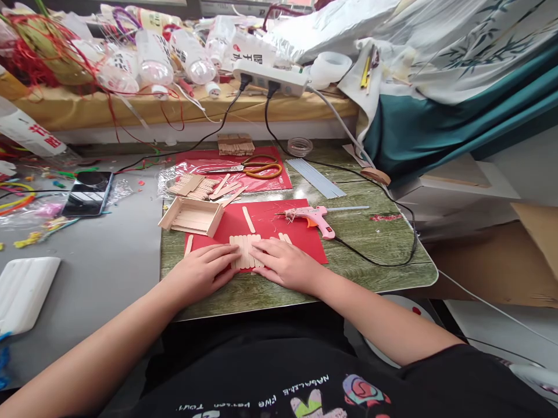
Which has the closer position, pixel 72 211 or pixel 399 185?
pixel 72 211

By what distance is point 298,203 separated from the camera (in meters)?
0.473

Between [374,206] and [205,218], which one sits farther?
[374,206]

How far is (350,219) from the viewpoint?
0.468 meters

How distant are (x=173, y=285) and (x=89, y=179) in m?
0.565

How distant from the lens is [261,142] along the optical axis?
23.74 inches

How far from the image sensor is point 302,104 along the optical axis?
45.4cm

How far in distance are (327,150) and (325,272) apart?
1.634 feet

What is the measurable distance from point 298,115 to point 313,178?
0.210m

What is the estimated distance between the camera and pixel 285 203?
466 millimetres

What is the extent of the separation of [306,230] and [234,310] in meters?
0.256

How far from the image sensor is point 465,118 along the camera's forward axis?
515 mm

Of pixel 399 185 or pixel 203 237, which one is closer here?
pixel 203 237

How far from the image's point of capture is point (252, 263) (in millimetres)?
371

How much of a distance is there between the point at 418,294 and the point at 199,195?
135.2 cm

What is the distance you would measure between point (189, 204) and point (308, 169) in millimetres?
348

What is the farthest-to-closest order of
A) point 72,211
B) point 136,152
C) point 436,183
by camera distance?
point 436,183 → point 136,152 → point 72,211

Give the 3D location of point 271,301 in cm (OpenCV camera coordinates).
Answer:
(-1.5, 23.4, 34.1)

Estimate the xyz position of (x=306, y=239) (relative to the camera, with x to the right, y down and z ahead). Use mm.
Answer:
(60, 93, 419)

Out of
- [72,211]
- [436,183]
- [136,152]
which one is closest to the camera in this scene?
[72,211]

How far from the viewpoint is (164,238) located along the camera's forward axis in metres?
0.378

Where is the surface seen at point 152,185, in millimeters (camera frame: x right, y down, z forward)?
(-318, -78, 439)

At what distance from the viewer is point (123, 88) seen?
37.3cm
